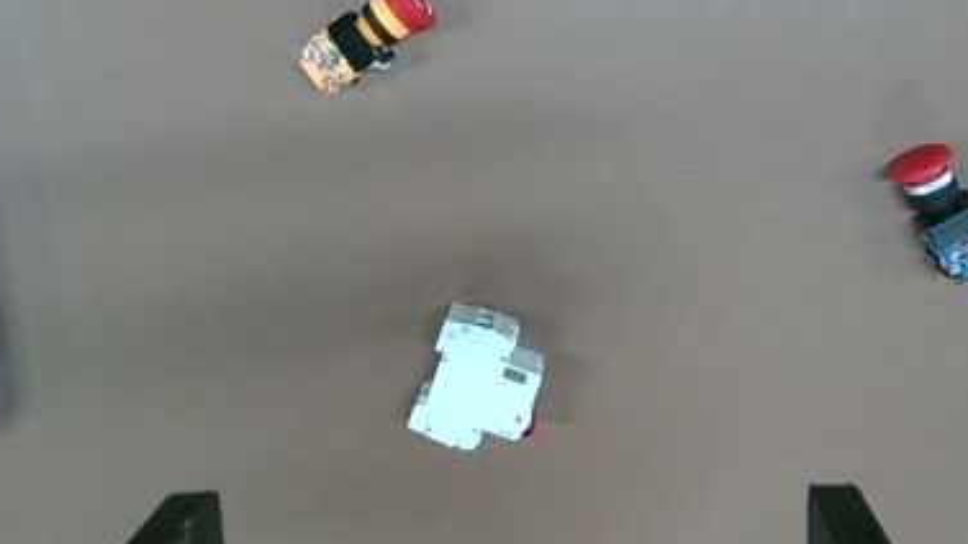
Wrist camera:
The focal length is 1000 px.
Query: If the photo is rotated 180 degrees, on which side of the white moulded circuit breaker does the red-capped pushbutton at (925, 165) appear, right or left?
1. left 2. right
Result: 1
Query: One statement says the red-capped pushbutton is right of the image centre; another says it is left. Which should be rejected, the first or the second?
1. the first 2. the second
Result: 2
